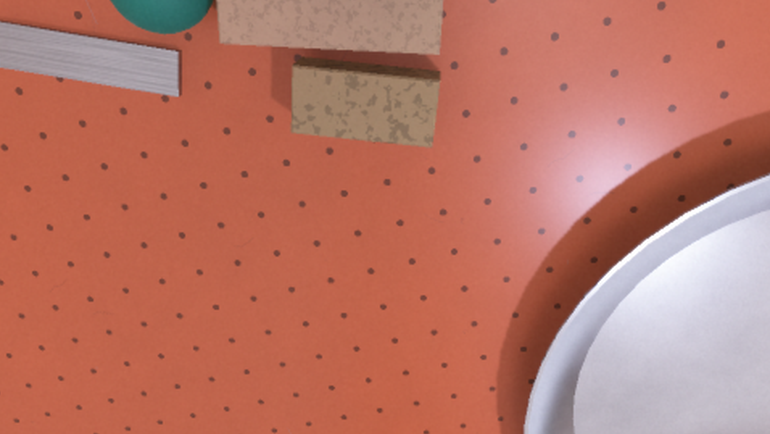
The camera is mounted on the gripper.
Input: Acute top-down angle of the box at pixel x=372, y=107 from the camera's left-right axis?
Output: Roughly 5 deg
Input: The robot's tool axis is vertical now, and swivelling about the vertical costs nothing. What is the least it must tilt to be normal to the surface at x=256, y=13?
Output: Roughly 0 deg
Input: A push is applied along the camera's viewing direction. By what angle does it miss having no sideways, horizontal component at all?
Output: Roughly 23 deg
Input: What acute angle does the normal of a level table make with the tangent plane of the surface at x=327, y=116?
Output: Roughly 90 deg
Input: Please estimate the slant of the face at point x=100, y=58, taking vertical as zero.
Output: Roughly 90 deg
